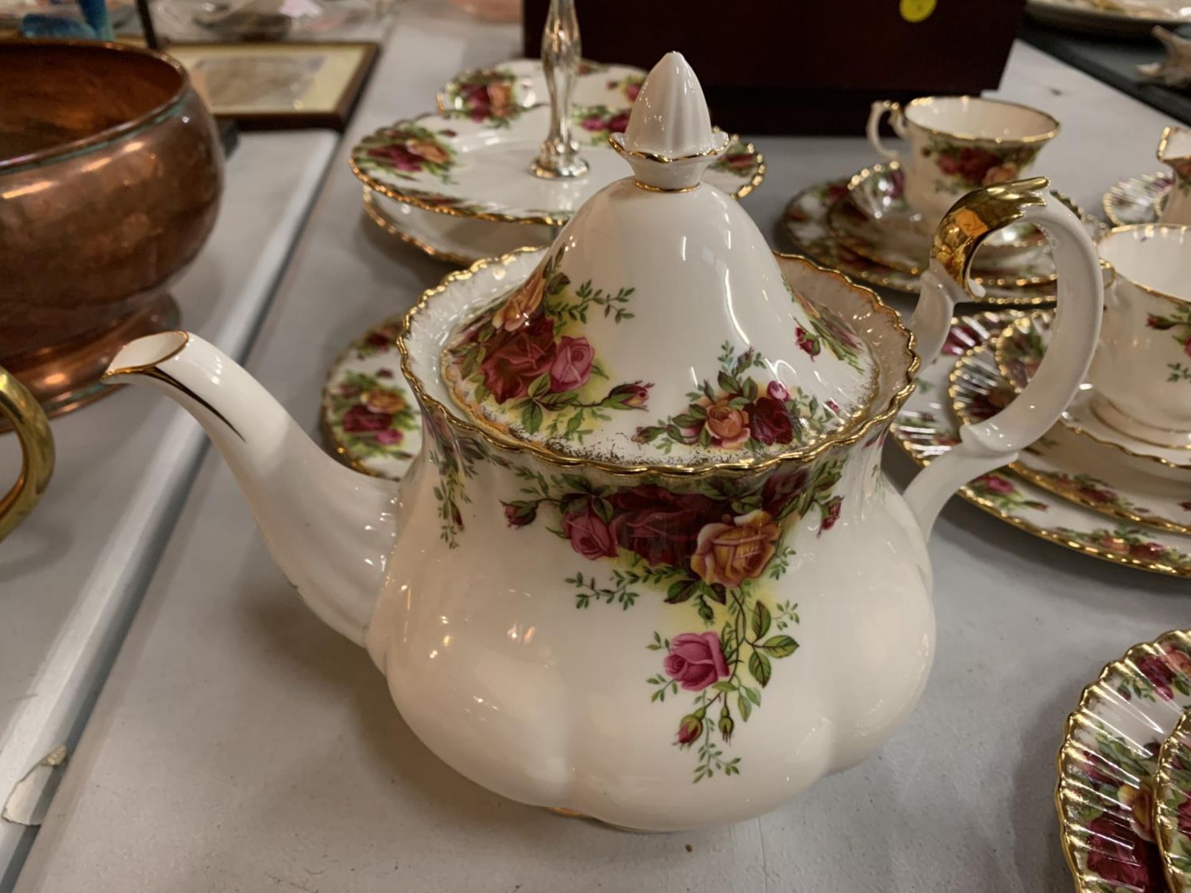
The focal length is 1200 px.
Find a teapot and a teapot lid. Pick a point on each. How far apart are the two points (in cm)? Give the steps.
Teapot: pixel (644, 490), depth ≈ 30.3 cm
Teapot lid: pixel (662, 320), depth ≈ 31.9 cm
Offset in the image plane ≈ 4.5 cm
Depth offset = 31.9 − 30.3 = 1.6 cm
Distance = √(offset in the image plane² + depth offset²) = √(4.5² + 1.6²) = 4.8 cm
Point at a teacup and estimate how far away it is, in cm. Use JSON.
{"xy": [960, 147], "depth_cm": 60.6}
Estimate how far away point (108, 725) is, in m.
0.379
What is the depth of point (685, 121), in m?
0.309
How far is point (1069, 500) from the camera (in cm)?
44.9
